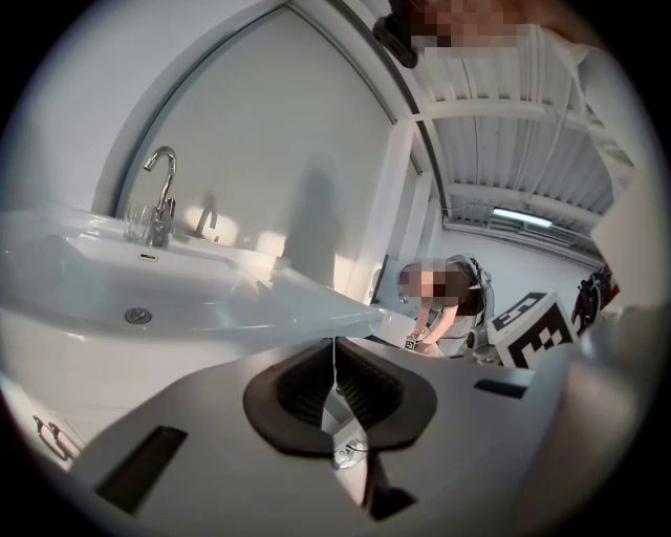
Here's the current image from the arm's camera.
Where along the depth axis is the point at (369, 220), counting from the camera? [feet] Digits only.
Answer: 4.3
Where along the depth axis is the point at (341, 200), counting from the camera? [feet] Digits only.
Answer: 3.4
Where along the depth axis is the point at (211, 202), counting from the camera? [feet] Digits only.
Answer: 1.7
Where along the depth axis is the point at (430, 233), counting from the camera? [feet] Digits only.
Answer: 8.2
